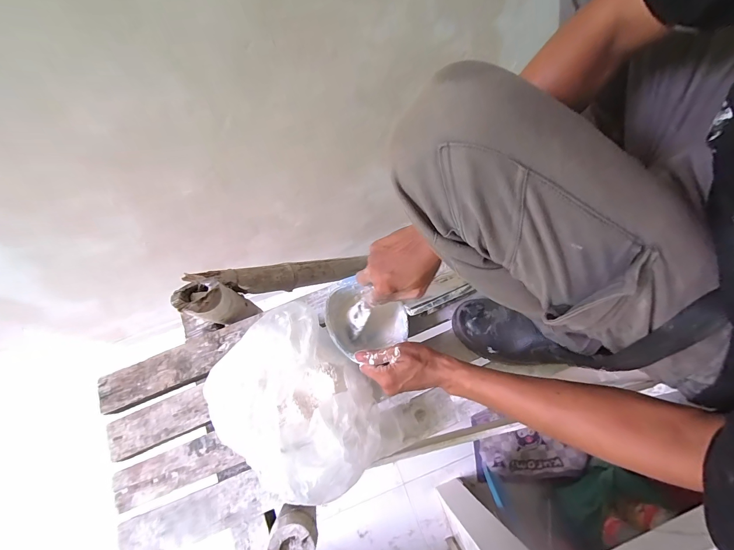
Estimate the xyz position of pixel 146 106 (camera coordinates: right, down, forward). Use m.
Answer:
(-0.414, -0.317, 0.611)

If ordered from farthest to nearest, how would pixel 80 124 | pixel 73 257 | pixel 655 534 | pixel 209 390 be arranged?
pixel 73 257 > pixel 655 534 > pixel 80 124 > pixel 209 390

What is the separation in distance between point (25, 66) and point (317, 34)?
1.488 ft

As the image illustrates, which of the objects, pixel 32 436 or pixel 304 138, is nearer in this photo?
pixel 304 138

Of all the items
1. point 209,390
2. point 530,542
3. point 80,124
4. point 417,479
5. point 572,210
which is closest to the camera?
point 572,210

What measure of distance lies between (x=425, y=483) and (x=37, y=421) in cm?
179.7

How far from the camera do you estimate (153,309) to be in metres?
1.35

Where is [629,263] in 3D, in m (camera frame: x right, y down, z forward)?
(0.191, -0.008, 0.237)

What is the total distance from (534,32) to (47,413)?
2.36 m

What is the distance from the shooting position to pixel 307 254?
4.246 ft

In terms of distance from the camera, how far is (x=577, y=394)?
369 mm

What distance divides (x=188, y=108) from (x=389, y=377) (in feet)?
2.09

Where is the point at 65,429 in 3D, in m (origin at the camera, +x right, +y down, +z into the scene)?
(-1.402, 0.716, 1.510)

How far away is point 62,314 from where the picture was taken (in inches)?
43.05

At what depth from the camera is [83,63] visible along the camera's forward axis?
20.20 inches

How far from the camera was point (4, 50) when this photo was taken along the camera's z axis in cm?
46.4

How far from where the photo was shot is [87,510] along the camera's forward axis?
1.39 m

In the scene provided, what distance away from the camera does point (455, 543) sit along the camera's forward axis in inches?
49.46

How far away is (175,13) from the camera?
1.593 ft

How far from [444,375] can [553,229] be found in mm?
278

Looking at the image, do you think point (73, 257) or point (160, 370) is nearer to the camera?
point (160, 370)

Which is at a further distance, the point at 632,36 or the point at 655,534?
the point at 655,534

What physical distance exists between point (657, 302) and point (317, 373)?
1.367 ft
